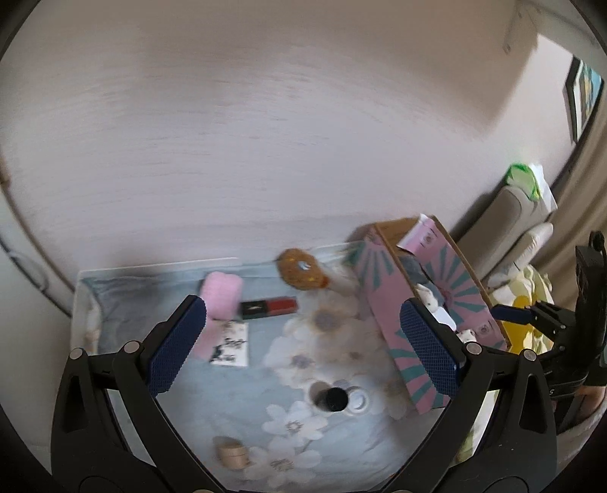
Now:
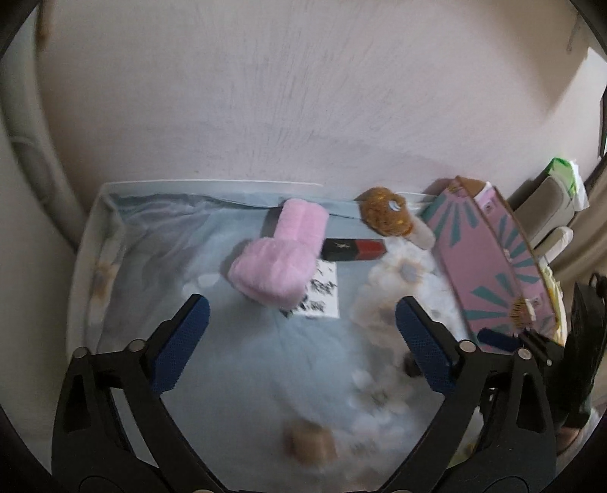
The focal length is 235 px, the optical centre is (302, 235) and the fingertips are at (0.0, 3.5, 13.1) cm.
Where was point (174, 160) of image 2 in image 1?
[123, 255]
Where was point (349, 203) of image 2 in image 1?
[267, 265]
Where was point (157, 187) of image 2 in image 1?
[116, 272]
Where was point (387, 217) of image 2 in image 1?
[298, 276]
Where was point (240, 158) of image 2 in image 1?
[168, 249]
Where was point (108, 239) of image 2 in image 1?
[90, 311]
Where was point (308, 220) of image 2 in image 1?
[224, 289]
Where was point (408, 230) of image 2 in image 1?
[322, 284]
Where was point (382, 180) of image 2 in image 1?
[294, 242]
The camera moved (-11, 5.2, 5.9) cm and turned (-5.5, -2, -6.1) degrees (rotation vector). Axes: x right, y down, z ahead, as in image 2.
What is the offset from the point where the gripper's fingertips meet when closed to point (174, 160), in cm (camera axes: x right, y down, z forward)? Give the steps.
Match in image 1: (123, 255)
Lens distortion: too large to triangulate
Depth by eye ≈ 20.2 cm
Right of the camera ≈ -12.9 cm
Down from the camera ≈ -7.5 cm
From the fingertips = (right, down, depth) - fingertips = (-12.9, -7.5, 20.2) - (0.0, 3.5, 13.1) = (-12.9, -11.0, 7.1) cm
Would the fingertips close on that exact spot? no
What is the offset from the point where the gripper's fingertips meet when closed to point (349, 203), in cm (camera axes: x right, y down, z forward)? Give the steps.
Match in image 1: (267, 265)
Lens distortion: small
With the camera's turn undone = (267, 265) rotated by (5.5, 2, 6.1) degrees = (274, 239)
Disparity in x = 274 - 349 = -75 px
Pixels from centre = 274 - 302 = -28 px
Depth = (focal length × move right - pixels from centre × move ahead) / disparity = (235 × (-11) - (-28) × 5.9) / (-75) = (-2585 - (-165.2)) / (-75) = -2419.8 / (-75) = 32.3 cm
Right of the camera ≈ 6.6 cm
Down from the camera ≈ -4.6 cm
From the fingertips = (right, down, depth) - fingertips = (6.6, -4.6, 32.3) - (0.0, 3.5, 13.1) = (6.6, -8.1, 19.2) cm
Would the fingertips close on that exact spot? no
